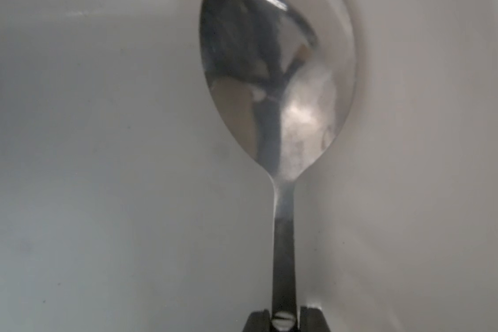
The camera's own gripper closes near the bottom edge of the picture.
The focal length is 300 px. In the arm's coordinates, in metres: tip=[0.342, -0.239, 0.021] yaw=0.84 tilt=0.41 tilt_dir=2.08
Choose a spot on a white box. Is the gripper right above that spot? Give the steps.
White box: at (35, 161)
Where the gripper would land: (281, 321)
Error right in the picture ~ -0.070 m
Error up in the picture ~ 0.049 m
Picture right, in the arm's axes = (cos(yaw), sin(yaw)) = (cos(0.84), sin(0.84)) = (0.667, 0.745)
Picture up, in the arm's axes = (-sin(yaw), cos(yaw)) = (-0.745, 0.667)
Move = error right * picture right + error up * picture up = -0.070 * (0.667, 0.745) + 0.049 * (-0.745, 0.667) = (-0.083, -0.019) m
Goal = tip + move = (0.342, -0.239) + (-0.083, -0.019) = (0.259, -0.258) m
Length of the move = sqrt((-0.083)**2 + (-0.019)**2) = 0.085 m
Lined up (within 0.02 m)? 0.085 >= 0.02, so no
